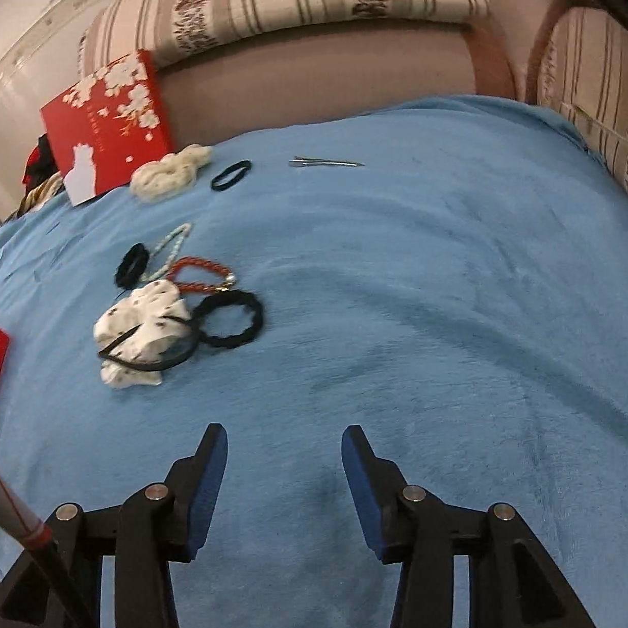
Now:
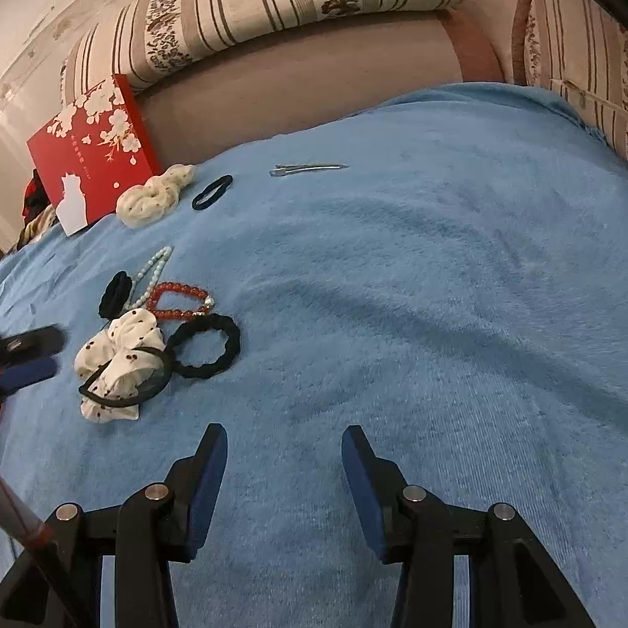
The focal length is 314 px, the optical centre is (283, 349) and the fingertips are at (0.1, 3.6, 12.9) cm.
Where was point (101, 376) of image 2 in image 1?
[127, 342]
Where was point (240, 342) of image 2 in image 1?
[263, 317]
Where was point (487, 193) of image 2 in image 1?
[490, 205]
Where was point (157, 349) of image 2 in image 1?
[183, 319]
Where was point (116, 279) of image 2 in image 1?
[133, 251]
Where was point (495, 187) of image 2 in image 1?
[497, 200]
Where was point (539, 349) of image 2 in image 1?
[528, 344]
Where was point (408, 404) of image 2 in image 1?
[414, 381]
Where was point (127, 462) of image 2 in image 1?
[147, 427]
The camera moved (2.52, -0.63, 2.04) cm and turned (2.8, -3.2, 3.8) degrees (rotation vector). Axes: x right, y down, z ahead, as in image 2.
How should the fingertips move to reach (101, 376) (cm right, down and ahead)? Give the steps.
Same point in image 1: (127, 342)
Lens distortion: too large to triangulate
Depth ≈ 18.4 cm
Right of the camera ≈ -12.2 cm
Down from the camera ≈ 1.8 cm
From the fingertips = (right, down, depth) − fingertips = (-12.2, 1.8, 18.4) − (0.1, 3.6, 12.9) = (-12.3, -1.8, 5.5) cm
Between the fingers? no
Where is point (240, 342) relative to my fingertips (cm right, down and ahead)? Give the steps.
Same point in image 1: (263, 317)
Lens distortion: small
Corrected for the turn = (263, 317) rotated by (-2.8, 3.2, -3.8) degrees = (279, 333)
Shift in x = 279 − 240 = 39 px
Pixels from centre = 279 − 283 = -4 px
Depth = (focal length × move right − pixels from centre × move ahead) ÷ shift = (314 × 2.52 − (-4) × 2.04) ÷ 39 = (791.28 − (-8.16)) ÷ 39 = 799.44 ÷ 39 = 20.5 cm
Right of the camera = (x − centre x) × depth ÷ focal length = (240 − 283) × 20.5 ÷ 314 = -2.8 cm
Down from the camera = (y − centre y) × depth ÷ focal length = (342 − 349) × 20.5 ÷ 314 = -0.5 cm
From the fingertips = (right, down, depth) − fingertips = (-2.8, -0.5, 20.5) − (0.1, 3.6, 12.9) = (-2.9, -4.1, 7.6) cm
Between the fingers? no
